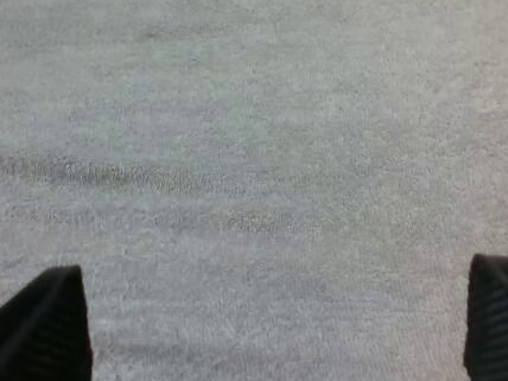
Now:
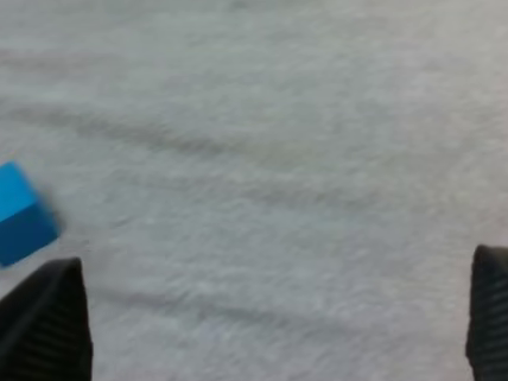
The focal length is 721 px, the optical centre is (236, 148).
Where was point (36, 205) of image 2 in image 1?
out of view
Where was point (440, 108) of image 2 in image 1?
[352, 127]
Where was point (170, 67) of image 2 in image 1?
[74, 98]
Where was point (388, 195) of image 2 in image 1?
[301, 215]
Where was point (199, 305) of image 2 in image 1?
[100, 343]
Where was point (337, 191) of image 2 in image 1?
[249, 215]
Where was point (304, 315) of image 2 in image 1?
[214, 345]
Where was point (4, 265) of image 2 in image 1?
out of view
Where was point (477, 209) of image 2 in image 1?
[392, 225]
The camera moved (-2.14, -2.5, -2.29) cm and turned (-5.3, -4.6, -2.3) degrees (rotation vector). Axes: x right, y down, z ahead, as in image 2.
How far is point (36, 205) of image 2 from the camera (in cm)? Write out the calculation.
In image 1: out of view, so can't triangulate
Depth: about 41.4 cm
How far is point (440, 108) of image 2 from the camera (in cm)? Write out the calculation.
In image 1: (352, 127)
Lens distortion: small
Corrected for the turn = (352, 127) rotated by (5.3, 4.6, 2.3) degrees = (415, 65)
Shift in y = 65 - 108 = -43 px
Pixels from centre = 65 - 148 = -83 px
Depth = (focal length * move down - pixels from centre * move ahead) / shift = (721 * (-2.5) - (-83) * (-2.29)) / (-43) = (-1802.5 - 190.07) / (-43) = -1992.57 / (-43) = 46.3 cm
